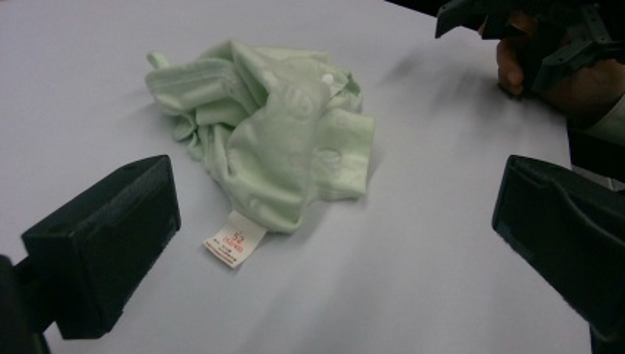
In this picture, how far from the camera is the white label @ x=233, y=239? In centimeters, please. Leave out the unit.
15.6
In this picture, how far from the camera is the point at x=151, y=289? In centimeters, please. Leave out the unit.
13.2
In this picture, how far from the camera is the point at x=425, y=103? In centimeters, please. Leave out the unit.
29.3
In this picture, how far from the camera is the point at x=30, y=193? In centimeters, please. Leave out the unit.
15.6
In this picture, how far from the camera is the point at x=543, y=236? In centimeters, please. Leave out the unit.
7.0
